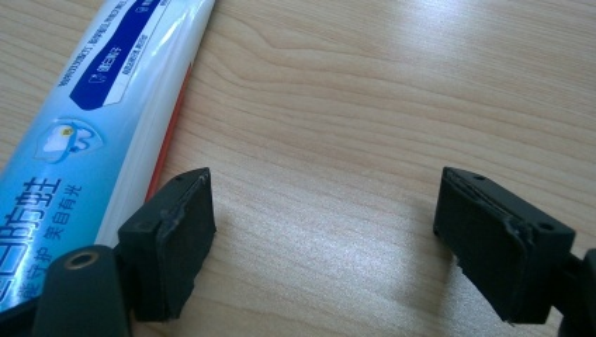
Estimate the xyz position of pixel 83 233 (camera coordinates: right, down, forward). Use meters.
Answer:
(-0.052, 0.016, 0.074)

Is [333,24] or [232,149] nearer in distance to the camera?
[232,149]

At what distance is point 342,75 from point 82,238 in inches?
4.57

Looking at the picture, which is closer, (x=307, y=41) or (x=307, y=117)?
(x=307, y=117)

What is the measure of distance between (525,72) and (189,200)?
157 millimetres

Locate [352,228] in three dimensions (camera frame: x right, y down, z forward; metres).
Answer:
(0.019, 0.021, 0.106)

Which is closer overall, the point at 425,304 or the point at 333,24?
the point at 425,304

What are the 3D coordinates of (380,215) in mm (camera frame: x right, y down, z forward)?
(29, 17, 108)

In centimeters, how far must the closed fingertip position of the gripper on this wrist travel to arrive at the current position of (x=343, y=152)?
1.8

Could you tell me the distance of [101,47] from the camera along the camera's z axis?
4.33 inches

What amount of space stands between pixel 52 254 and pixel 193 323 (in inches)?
1.70

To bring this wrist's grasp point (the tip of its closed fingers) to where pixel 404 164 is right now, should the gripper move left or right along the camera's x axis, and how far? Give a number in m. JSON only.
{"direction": "right", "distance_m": 0.032}

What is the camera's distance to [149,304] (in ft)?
0.20

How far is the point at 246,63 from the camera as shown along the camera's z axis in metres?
0.14

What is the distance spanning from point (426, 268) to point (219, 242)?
0.07 m

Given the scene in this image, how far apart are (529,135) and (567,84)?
3.8 cm

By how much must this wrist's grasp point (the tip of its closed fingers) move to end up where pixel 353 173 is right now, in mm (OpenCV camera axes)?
(13, -5, 4)

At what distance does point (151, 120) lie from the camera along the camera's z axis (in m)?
0.10

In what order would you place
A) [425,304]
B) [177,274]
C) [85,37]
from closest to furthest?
[177,274], [425,304], [85,37]

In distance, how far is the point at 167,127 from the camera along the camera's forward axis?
0.364 feet

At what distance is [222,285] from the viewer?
9.7 centimetres

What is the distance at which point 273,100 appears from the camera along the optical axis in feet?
0.44

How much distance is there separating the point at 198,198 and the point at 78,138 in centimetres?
3.9

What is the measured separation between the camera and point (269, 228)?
0.349 feet

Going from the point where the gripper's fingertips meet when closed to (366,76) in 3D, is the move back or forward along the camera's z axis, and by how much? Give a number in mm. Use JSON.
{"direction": "forward", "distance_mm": 28}

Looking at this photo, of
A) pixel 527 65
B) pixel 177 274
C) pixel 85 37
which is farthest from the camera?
pixel 527 65

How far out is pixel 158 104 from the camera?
106mm
